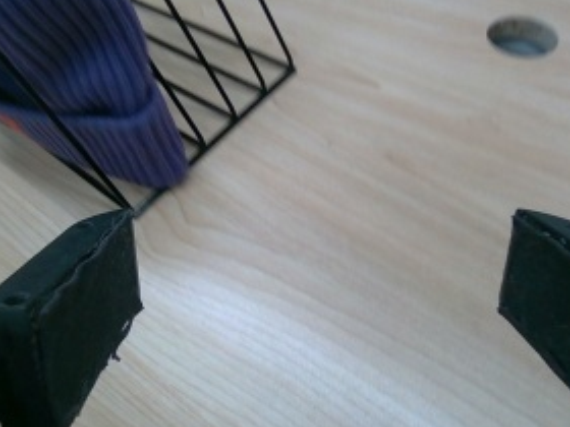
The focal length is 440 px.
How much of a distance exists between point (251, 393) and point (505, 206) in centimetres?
17.0

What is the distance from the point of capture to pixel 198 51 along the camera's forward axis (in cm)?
31.6

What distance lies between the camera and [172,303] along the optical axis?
0.764 feet

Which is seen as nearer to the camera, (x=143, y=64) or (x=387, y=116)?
(x=143, y=64)

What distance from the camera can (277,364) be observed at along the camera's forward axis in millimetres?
212

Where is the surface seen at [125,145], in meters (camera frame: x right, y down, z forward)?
(-0.087, -0.037, 0.239)

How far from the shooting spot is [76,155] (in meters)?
0.265

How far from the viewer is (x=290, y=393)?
205mm

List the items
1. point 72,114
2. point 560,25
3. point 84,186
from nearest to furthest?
point 72,114 → point 84,186 → point 560,25

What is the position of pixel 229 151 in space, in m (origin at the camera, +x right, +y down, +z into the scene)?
(-0.036, -0.040, 0.287)

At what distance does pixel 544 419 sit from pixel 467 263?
0.250ft

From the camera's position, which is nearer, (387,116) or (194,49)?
(387,116)

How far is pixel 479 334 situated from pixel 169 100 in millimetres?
246

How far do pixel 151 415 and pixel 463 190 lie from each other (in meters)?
0.202

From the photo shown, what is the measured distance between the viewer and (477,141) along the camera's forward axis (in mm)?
274

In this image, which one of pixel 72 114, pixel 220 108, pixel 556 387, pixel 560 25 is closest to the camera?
pixel 556 387

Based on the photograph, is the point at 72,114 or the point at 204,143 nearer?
the point at 72,114

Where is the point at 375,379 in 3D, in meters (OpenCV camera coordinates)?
(0.042, 0.076, 0.205)

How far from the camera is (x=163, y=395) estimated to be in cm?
20.8

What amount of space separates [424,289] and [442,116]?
0.124m

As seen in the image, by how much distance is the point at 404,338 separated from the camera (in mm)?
214

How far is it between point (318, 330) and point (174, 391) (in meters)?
0.074

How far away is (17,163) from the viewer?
298mm
